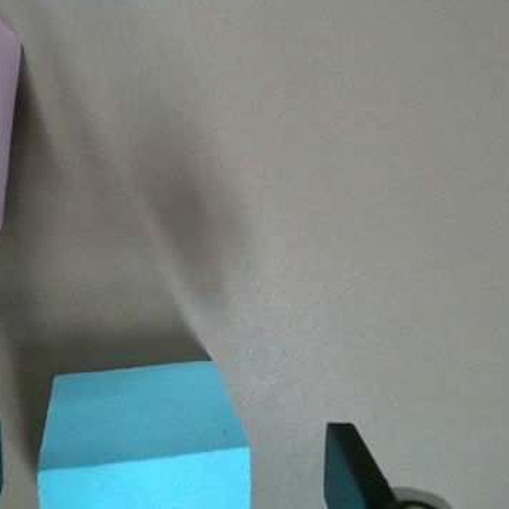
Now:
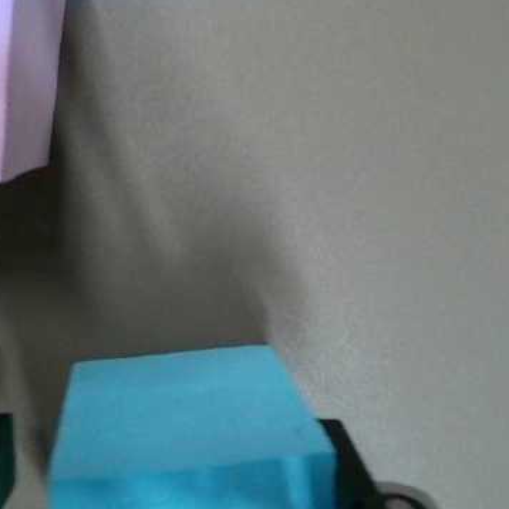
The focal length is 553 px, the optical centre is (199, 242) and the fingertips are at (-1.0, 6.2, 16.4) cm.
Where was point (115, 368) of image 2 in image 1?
[87, 380]
